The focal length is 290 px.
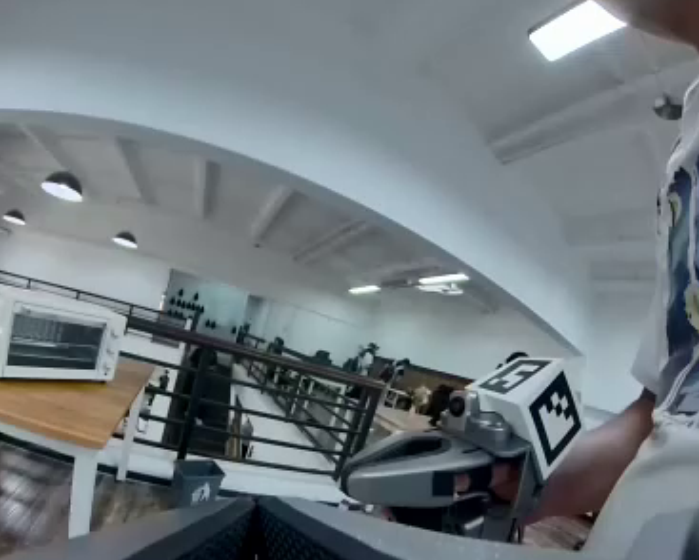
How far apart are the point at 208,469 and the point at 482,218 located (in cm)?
303.7

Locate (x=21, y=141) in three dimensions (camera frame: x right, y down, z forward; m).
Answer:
(-5.023, -2.800, 2.736)

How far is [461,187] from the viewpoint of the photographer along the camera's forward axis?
8.788 feet

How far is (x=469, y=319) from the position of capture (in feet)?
17.808

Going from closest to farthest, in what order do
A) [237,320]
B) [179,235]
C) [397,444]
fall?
[397,444] → [179,235] → [237,320]

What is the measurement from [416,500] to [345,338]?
6226 mm

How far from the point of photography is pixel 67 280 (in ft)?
14.369

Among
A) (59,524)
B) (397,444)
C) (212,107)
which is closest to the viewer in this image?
(397,444)

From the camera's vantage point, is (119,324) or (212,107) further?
(212,107)

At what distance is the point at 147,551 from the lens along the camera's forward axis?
0.037 meters

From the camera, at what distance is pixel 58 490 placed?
72.0cm

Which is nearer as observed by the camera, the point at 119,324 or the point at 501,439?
the point at 501,439

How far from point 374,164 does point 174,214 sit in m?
5.258

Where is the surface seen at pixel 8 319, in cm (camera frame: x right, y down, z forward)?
(-92.7, 4.9, 43.7)

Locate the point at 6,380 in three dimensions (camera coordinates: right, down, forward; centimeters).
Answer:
(-99.1, 24.3, 41.9)

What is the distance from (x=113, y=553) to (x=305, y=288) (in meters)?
6.794

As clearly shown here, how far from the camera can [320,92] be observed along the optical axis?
2.090 meters

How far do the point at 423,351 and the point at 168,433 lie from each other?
498.4 centimetres

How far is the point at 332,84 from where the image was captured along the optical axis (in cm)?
214.6

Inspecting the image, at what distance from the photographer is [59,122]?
1.282 metres

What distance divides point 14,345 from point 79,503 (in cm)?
51.3

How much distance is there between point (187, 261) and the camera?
5703 mm

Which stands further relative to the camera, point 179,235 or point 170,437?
point 179,235
